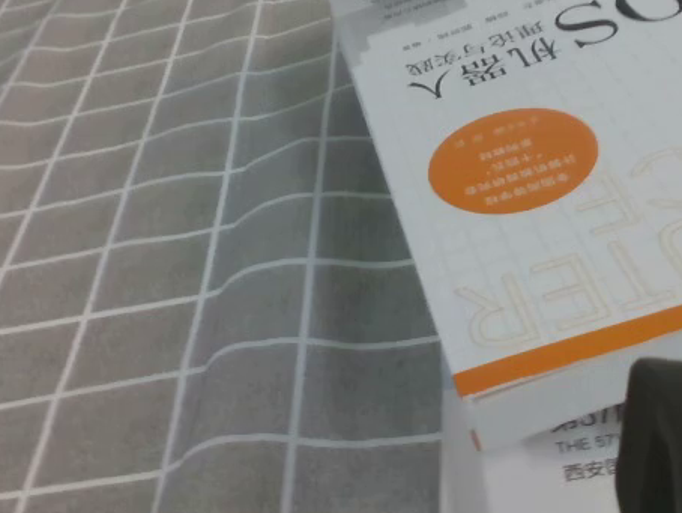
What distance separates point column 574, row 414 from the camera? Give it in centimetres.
22.9
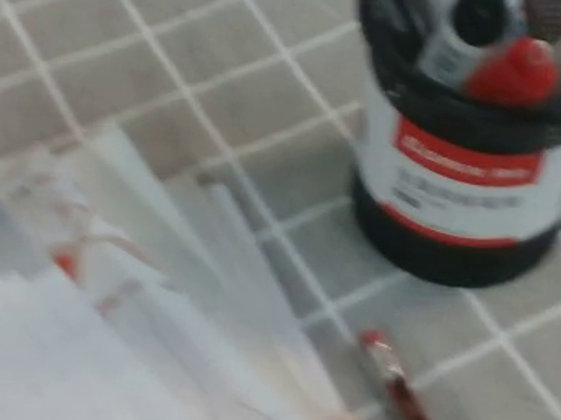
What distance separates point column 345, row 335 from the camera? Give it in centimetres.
34.1
